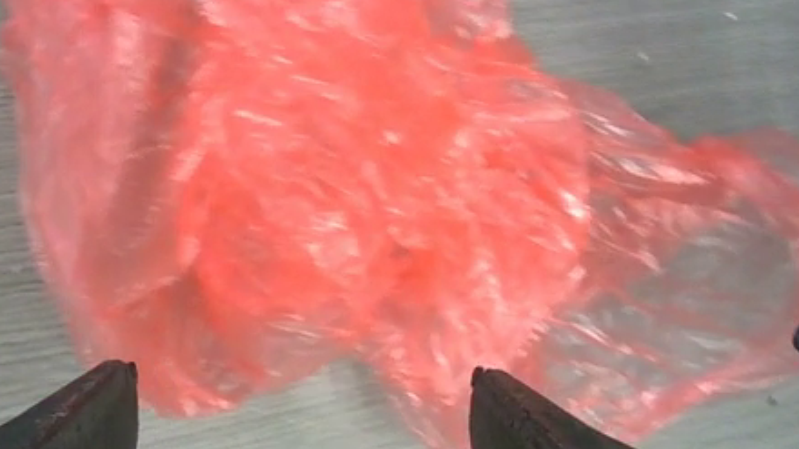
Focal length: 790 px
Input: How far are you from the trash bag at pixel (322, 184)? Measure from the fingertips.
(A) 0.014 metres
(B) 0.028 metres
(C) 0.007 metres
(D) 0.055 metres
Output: D
